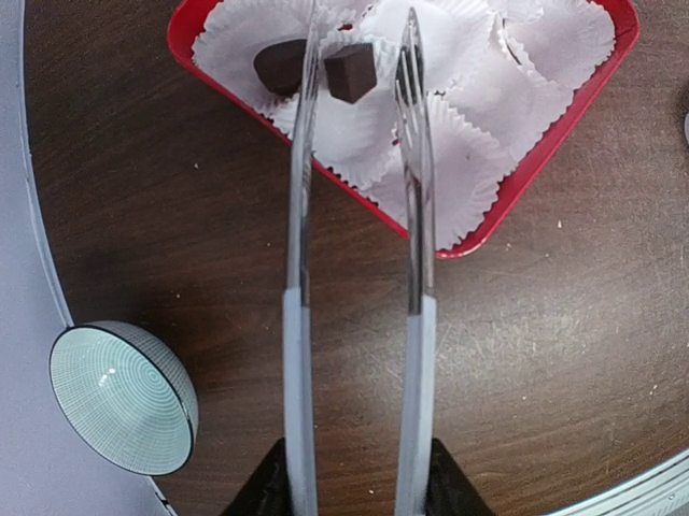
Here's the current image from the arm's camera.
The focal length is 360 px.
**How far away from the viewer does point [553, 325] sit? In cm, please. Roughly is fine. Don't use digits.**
Twenty-two centimetres

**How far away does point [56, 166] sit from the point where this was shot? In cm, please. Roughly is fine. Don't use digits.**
Twenty centimetres

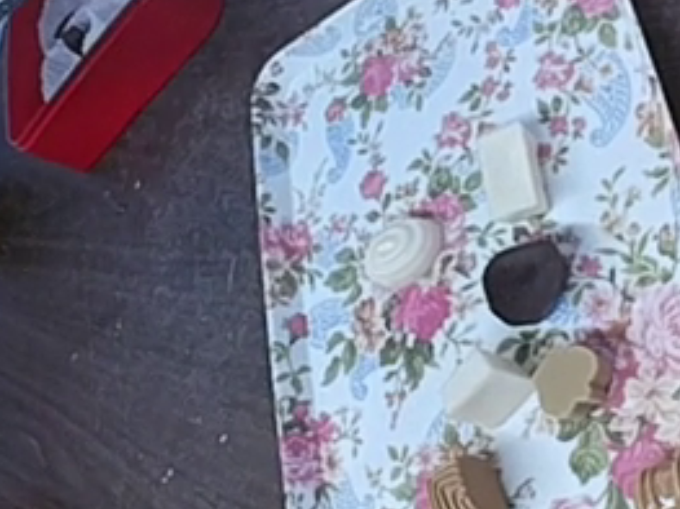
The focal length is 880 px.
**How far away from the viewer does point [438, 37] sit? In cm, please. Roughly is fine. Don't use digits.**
Forty centimetres

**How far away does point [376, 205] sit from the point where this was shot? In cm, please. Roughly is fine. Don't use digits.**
Forty centimetres

